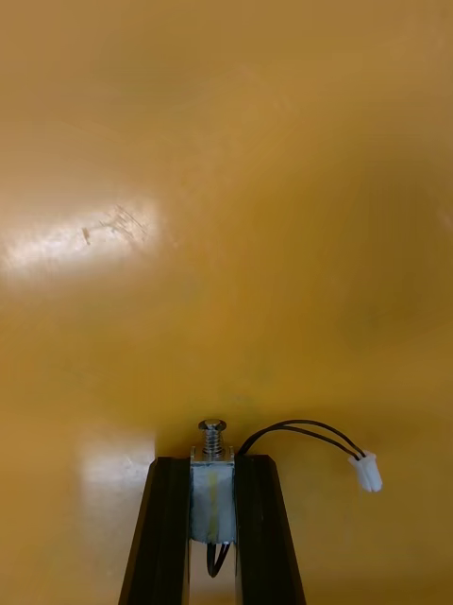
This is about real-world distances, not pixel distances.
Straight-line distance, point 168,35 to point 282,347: 7 centimeters.
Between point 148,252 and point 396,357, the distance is 7 centimeters.
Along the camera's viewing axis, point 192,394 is 10 centimeters out.
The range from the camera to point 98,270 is 9 centimeters.
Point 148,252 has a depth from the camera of 9 centimeters.
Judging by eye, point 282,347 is 9 centimeters from the camera.
